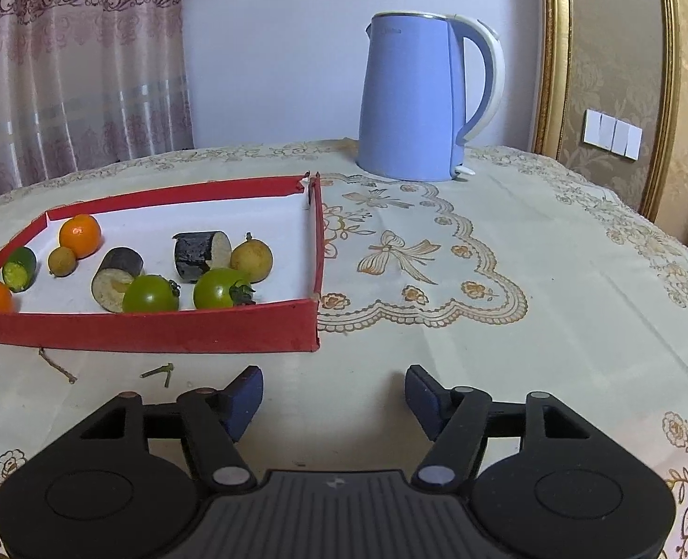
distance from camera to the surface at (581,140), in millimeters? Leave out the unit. 684
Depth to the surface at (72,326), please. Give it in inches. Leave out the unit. 6.1
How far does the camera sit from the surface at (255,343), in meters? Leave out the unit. 0.174
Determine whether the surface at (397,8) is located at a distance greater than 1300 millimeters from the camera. no
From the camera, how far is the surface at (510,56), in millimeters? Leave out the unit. 734
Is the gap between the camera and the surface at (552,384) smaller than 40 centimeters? yes
